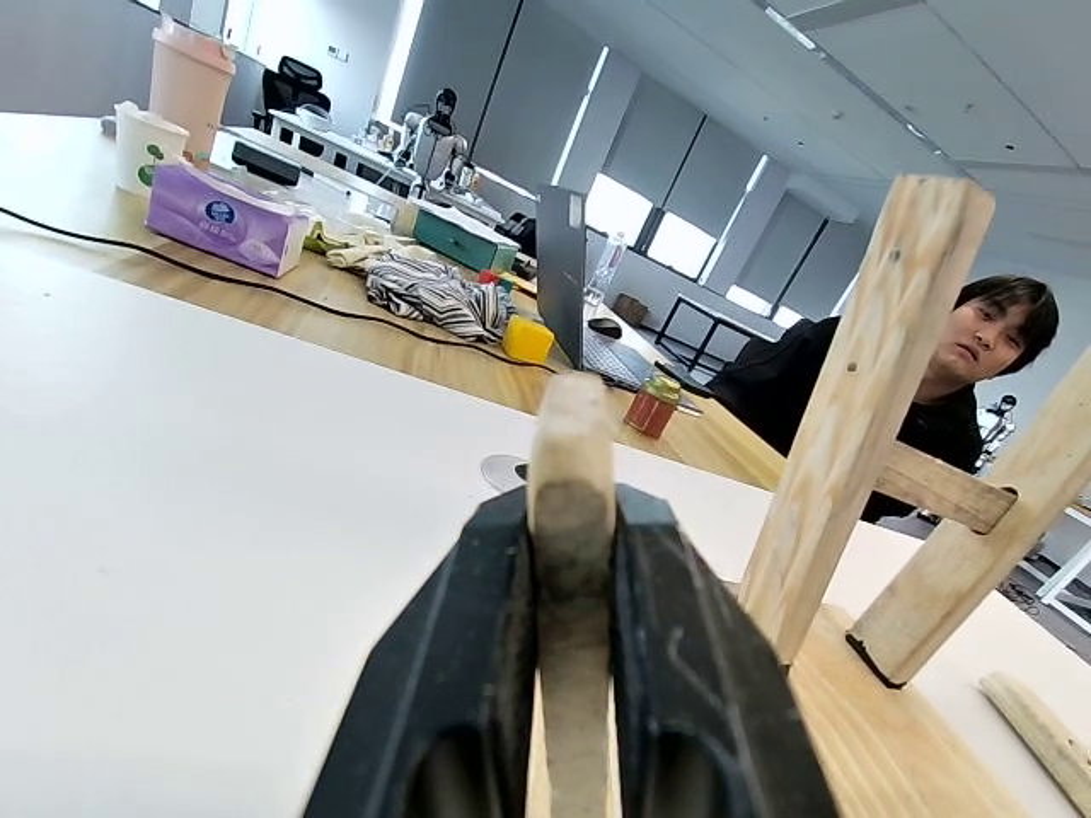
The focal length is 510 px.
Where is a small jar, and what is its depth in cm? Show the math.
Pixel: (657, 399)
Edge pixels: (639, 431), (669, 378)
Span in pixels = sqrt((669 - 639)**2 + (431 - 378)**2) = 61 px
Physical span ~ 7.6 cm
Depth = focal length * physical span / span in pixels = 510 * 7.6 / 61 = 63.5 cm
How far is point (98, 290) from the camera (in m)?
0.344
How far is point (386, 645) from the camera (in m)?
0.062
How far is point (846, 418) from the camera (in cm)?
21.5
